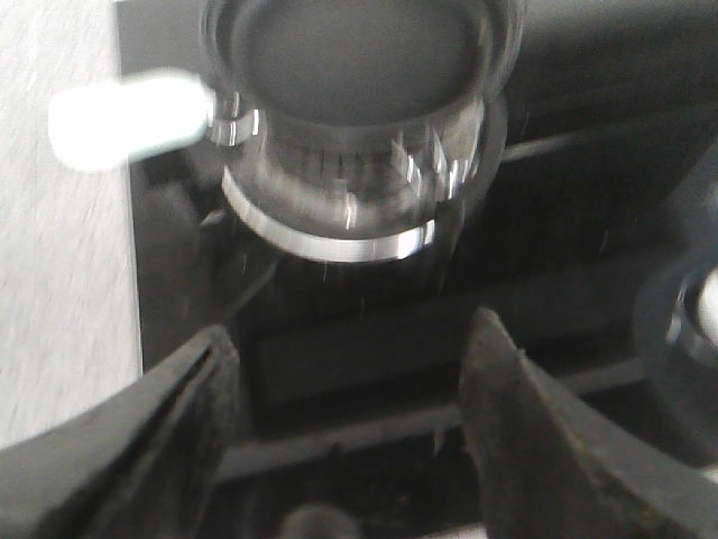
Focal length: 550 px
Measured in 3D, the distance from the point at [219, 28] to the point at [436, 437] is 0.23 metres.
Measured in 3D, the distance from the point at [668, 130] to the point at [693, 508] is 0.33 metres.
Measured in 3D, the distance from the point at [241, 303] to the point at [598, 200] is 0.21 metres.
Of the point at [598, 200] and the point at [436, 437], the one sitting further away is the point at [598, 200].
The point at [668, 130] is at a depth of 0.34 metres.
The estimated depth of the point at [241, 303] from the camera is 0.31 metres.
